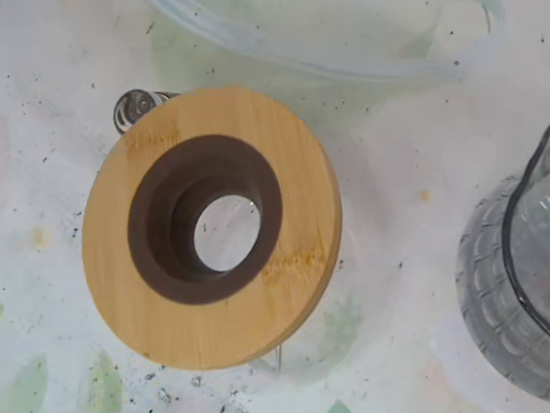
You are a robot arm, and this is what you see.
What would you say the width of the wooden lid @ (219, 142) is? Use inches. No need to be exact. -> I'd put it at 4in.
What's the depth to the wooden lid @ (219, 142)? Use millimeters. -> Around 218mm.
